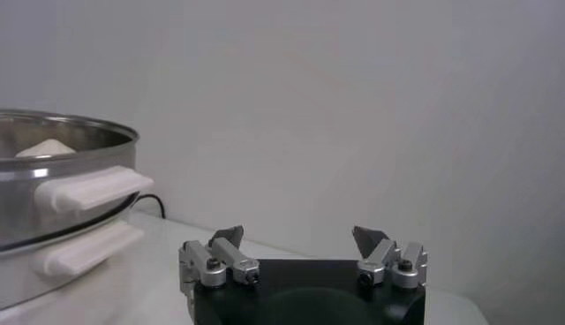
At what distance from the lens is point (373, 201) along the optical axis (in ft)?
1.705

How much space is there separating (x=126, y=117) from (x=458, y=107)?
0.638 metres

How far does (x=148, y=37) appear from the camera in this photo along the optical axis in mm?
573

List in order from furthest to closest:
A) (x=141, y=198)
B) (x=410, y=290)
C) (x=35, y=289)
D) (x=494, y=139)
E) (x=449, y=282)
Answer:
(x=141, y=198) > (x=449, y=282) > (x=494, y=139) > (x=35, y=289) > (x=410, y=290)

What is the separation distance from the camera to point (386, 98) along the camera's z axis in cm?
48.2

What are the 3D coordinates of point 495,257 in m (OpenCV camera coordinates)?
(0.357, 0.159, 0.487)

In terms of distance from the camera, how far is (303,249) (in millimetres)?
571

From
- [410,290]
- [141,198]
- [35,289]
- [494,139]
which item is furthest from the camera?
[141,198]

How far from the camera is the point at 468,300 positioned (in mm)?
502

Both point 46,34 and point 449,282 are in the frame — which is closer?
point 449,282

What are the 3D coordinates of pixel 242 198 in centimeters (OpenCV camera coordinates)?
(-8.8, 6.9, 58.3)

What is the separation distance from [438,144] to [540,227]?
209mm

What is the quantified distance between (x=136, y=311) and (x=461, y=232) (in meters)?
0.515

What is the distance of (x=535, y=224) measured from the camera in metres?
0.464

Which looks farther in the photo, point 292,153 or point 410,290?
point 292,153

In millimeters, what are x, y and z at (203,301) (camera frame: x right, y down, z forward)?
(-37, 62, 130)

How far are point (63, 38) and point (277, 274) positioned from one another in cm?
73.8

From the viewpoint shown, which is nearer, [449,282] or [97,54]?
[449,282]

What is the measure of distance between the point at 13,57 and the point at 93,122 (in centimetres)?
43.9

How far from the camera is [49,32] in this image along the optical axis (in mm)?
619

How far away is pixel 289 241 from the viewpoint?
1.889ft

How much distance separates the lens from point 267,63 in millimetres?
526

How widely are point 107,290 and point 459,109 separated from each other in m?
0.551
